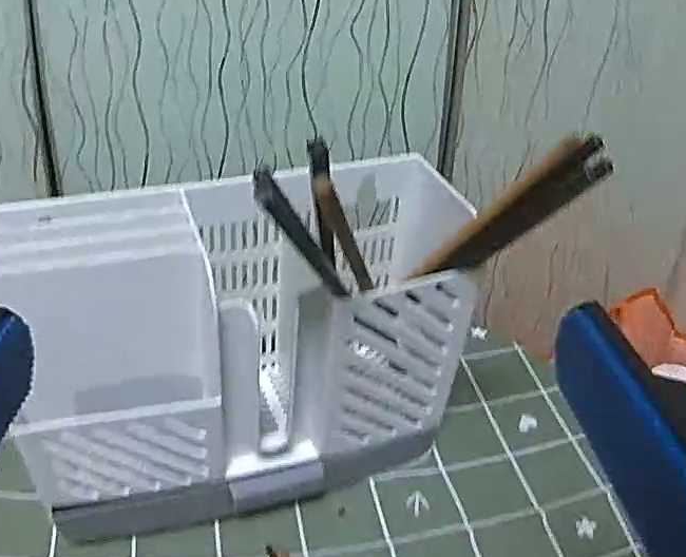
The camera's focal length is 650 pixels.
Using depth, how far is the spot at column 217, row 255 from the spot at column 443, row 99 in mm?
435 mm.

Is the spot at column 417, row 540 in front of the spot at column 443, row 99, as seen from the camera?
Yes.

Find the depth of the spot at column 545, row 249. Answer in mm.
845 mm.

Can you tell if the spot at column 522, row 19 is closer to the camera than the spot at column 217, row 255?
No.

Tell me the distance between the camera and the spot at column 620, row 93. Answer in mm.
731 mm.

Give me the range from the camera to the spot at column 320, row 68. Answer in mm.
653 mm.

